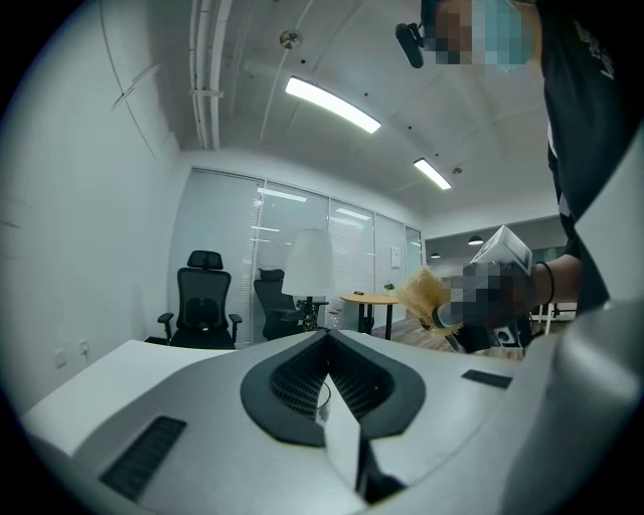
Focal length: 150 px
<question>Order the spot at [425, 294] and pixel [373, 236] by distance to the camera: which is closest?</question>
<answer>The spot at [425, 294].</answer>
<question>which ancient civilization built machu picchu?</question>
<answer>the inca</answer>
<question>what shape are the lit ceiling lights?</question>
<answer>long thin rectangles</answer>
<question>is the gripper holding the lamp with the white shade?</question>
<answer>no, the lamp is standing out in front of the gripper and isn't being held.</answer>
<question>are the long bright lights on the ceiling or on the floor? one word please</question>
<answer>ceiling</answer>
